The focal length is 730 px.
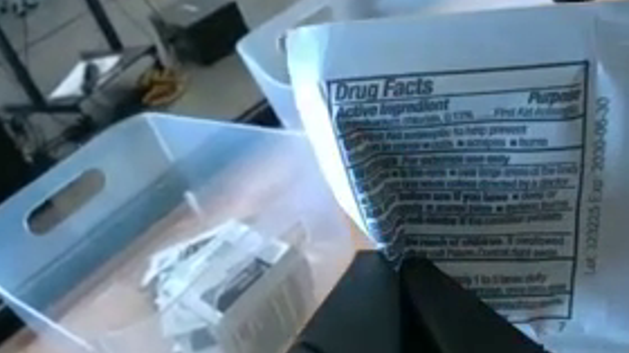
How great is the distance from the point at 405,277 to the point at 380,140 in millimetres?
19

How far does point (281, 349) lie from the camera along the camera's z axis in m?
0.34

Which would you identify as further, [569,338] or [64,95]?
[64,95]

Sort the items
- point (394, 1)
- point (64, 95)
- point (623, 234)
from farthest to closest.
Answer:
point (64, 95), point (394, 1), point (623, 234)

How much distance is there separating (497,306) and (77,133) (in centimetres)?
319.9

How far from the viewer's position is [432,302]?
8.9 cm

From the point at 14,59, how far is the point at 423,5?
10.476ft

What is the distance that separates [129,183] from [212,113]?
7.808 feet

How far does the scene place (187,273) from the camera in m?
0.37

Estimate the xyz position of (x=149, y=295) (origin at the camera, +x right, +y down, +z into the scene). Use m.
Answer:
(-0.097, 0.070, 0.433)

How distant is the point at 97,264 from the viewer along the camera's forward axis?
479 mm

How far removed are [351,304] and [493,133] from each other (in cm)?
3.0

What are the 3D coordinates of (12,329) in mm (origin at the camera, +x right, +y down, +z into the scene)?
(-188, 95, 461)

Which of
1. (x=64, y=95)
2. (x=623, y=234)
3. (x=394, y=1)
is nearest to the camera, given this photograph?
(x=623, y=234)

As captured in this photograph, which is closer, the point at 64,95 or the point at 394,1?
the point at 394,1

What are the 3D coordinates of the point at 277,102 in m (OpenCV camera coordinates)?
(-0.025, -0.051, 0.504)

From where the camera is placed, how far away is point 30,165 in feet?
9.19

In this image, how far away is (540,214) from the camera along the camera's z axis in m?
0.10

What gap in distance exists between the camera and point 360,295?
0.09 m

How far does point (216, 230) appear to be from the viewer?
463mm

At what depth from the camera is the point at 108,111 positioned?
3189 millimetres

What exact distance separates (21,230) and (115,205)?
0.206ft
